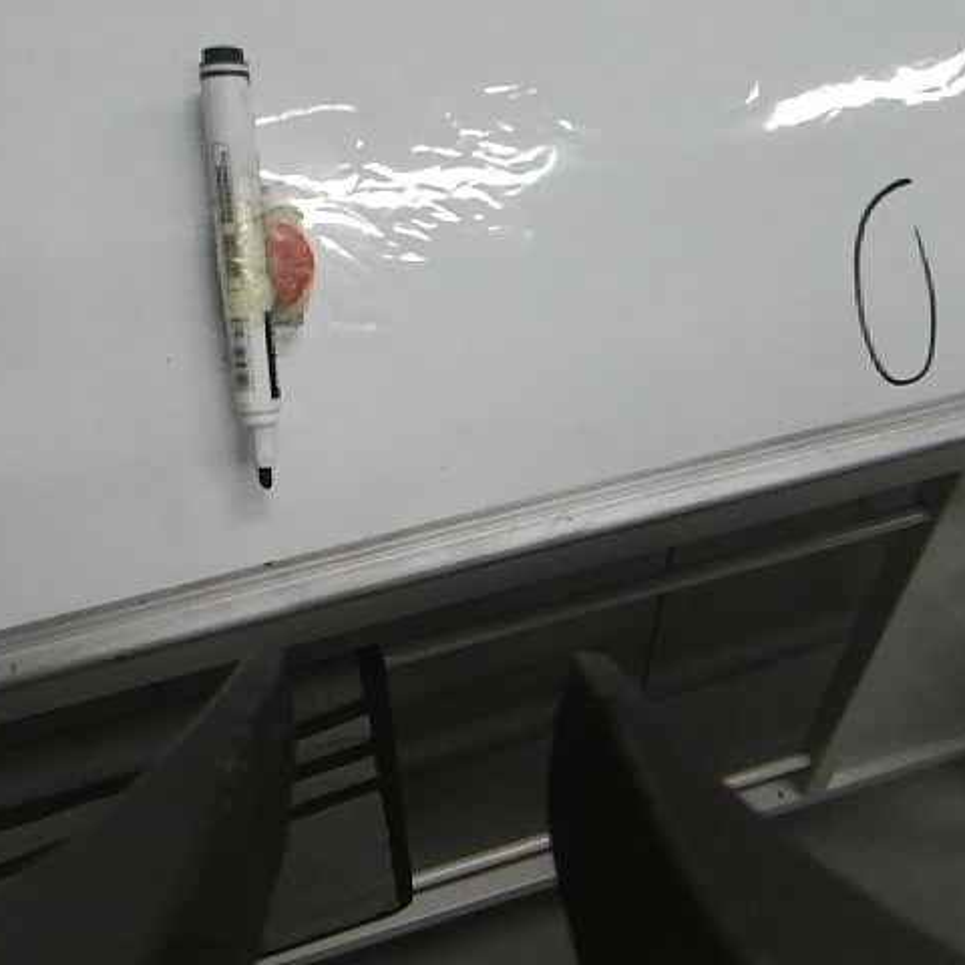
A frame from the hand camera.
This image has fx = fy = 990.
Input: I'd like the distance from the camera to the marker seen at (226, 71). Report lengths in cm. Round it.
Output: I'd estimate 29 cm.
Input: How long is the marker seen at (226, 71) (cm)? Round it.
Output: Best guess, 14 cm.
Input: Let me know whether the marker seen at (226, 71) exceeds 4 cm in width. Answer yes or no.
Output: no
